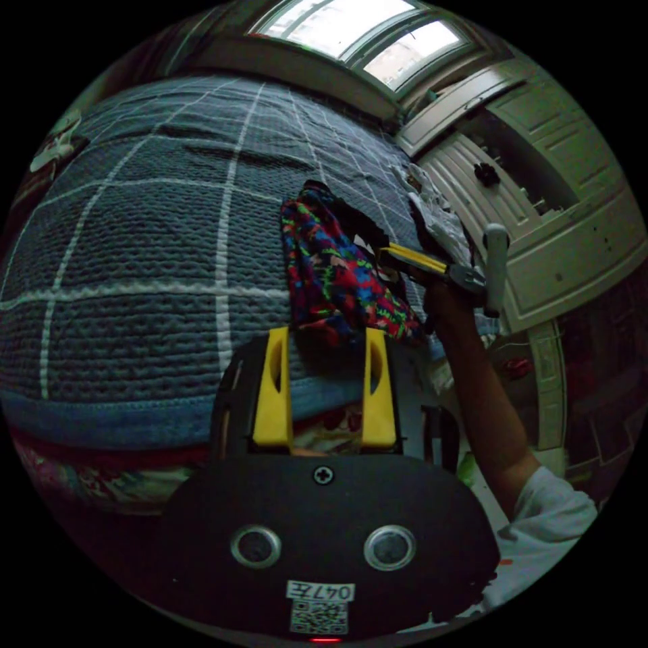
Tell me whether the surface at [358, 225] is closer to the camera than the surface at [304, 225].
No.
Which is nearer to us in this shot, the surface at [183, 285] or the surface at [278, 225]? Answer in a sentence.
Weighing the surface at [183, 285] against the surface at [278, 225] for camera distance, the nearer is the surface at [183, 285].
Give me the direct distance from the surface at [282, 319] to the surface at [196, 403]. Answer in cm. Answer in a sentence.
The distance from the surface at [282, 319] to the surface at [196, 403] is 11.5 centimetres.
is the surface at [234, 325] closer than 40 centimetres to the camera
Yes.
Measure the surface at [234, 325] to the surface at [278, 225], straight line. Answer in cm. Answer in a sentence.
In the real scene, the surface at [234, 325] and the surface at [278, 225] are separated by 15.9 centimetres, point to point.
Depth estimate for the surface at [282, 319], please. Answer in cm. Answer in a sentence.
From the lens, the surface at [282, 319] is about 19.4 centimetres away.
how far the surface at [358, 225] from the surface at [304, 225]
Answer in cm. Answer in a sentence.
The Euclidean distance from the surface at [358, 225] to the surface at [304, 225] measures 9.7 centimetres.
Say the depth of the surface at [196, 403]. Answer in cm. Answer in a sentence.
The depth of the surface at [196, 403] is 12.1 centimetres.
